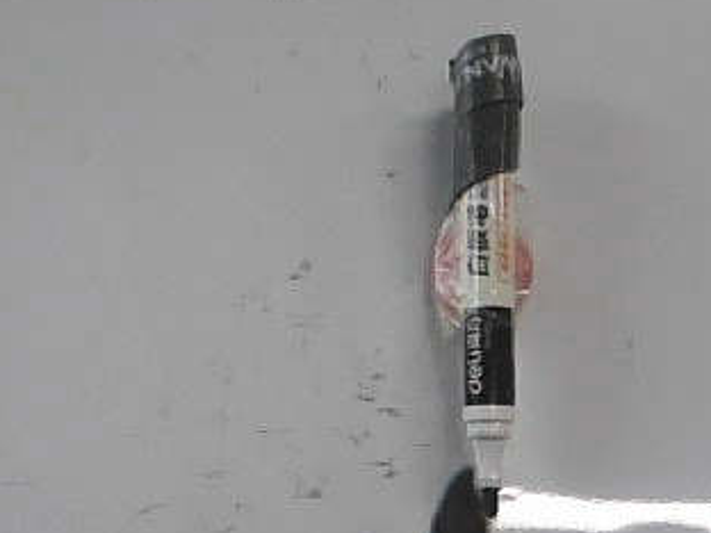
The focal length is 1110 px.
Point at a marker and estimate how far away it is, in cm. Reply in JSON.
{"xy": [484, 69], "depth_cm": 31.8}
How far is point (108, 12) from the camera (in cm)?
35.3
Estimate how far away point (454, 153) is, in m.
0.326
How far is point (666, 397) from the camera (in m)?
0.335
